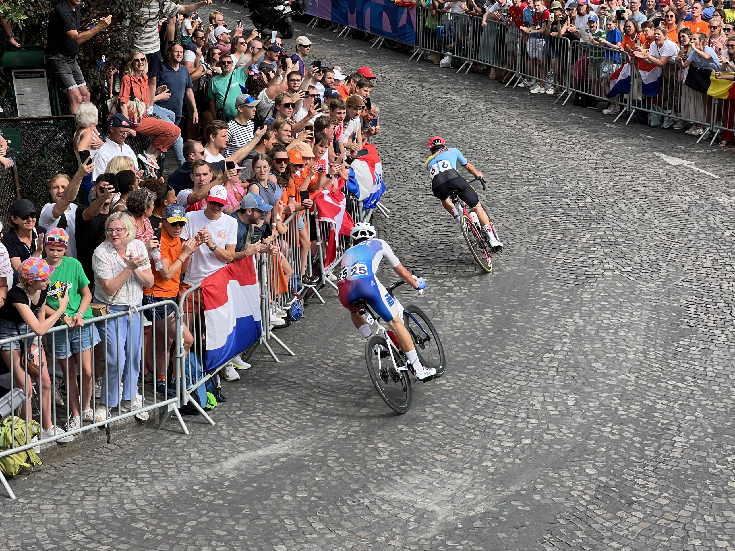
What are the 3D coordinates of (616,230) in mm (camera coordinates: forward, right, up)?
(13039, 3274, 590)

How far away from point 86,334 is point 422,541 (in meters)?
3.04

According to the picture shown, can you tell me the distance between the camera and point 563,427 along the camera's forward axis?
8164 mm

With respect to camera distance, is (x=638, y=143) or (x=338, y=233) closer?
(x=338, y=233)

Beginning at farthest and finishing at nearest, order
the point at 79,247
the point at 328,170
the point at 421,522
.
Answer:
the point at 328,170 > the point at 79,247 > the point at 421,522

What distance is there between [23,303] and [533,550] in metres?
3.98

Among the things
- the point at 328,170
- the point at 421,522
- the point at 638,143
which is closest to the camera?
the point at 421,522

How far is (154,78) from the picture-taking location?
12.7 m

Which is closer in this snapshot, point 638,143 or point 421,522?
point 421,522

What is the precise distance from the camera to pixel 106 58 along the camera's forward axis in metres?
12.9

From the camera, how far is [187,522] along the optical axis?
680cm

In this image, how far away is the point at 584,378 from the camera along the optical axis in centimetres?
907

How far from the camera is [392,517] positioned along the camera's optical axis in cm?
686

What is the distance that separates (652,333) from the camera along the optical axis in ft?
33.0

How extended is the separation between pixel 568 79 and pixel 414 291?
10001 millimetres

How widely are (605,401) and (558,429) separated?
722mm

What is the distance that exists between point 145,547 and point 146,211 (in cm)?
301

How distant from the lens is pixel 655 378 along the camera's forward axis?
9.06 metres

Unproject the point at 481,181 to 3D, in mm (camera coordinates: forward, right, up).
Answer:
(12539, 1445, 1187)

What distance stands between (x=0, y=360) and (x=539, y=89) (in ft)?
50.4

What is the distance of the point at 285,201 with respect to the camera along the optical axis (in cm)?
1062

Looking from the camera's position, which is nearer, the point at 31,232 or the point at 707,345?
the point at 31,232

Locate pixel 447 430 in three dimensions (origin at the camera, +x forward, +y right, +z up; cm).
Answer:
(821, 66, -128)
